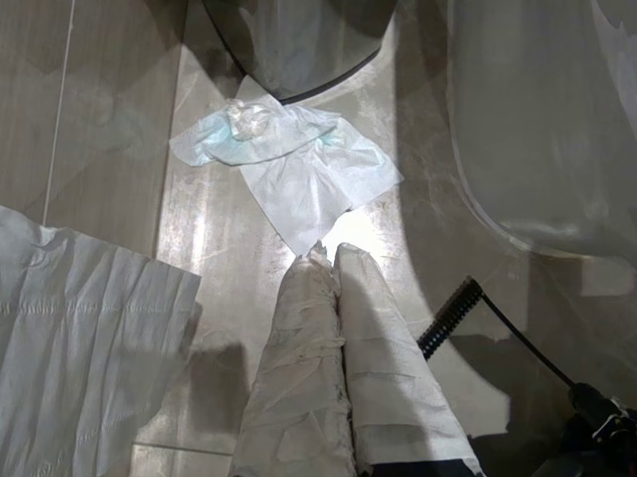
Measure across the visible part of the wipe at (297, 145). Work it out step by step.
Real span ≈ 13.6 cm
Edges: (255, 198), (326, 111)
Span in pixels = √((326 − 255)² + (198 − 111)²) = 112 px
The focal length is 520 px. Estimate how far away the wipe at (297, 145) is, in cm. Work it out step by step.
Distance = focal length × real span / span in pixels = 520 × 13.6 / 112 = 63.1 cm
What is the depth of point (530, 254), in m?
0.628
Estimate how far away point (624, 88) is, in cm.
27.9
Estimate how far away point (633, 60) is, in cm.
26.4
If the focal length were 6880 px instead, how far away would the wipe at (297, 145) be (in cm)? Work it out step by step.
Distance = focal length × real span / span in pixels = 6880 × 13.6 / 112 = 835.4 cm
